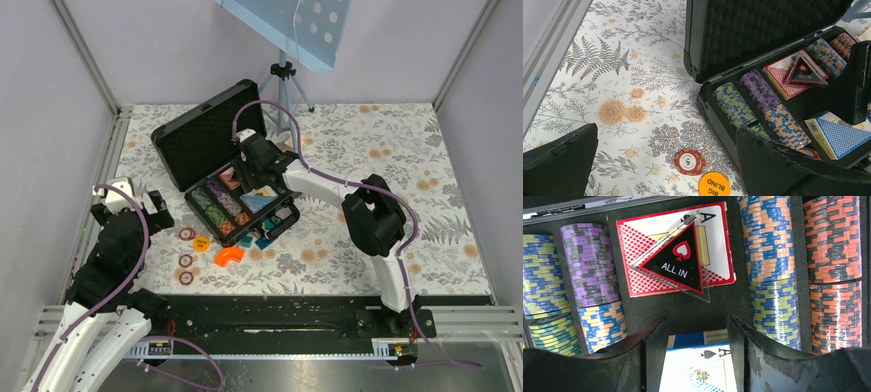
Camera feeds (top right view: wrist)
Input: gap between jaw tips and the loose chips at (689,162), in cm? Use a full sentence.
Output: Measured from the fingertips, the loose chips at (689,162) is 23.2 centimeters away.
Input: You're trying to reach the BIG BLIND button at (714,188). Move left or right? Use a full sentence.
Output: The side of the gripper that the BIG BLIND button at (714,188) is on is the right.
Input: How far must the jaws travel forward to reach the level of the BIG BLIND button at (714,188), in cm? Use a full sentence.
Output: Along the tool axis, the BIG BLIND button at (714,188) sits beyond the tool tip by 4.1 centimeters.
